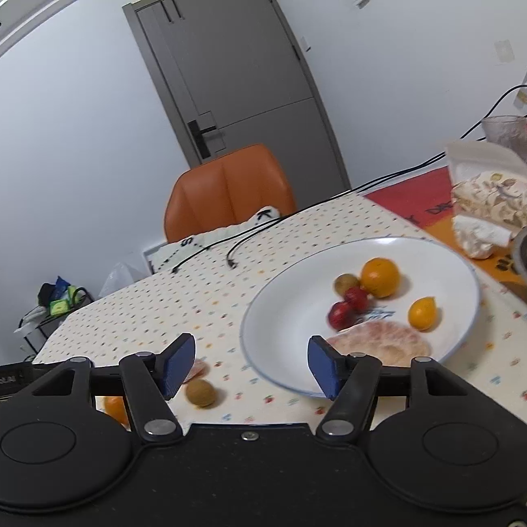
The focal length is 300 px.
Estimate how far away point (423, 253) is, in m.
0.262
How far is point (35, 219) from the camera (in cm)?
165.0
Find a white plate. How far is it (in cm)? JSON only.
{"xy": [289, 311], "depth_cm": 30.1}
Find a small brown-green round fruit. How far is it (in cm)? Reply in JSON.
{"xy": [343, 282], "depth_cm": 28.4}
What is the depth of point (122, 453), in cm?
4.5
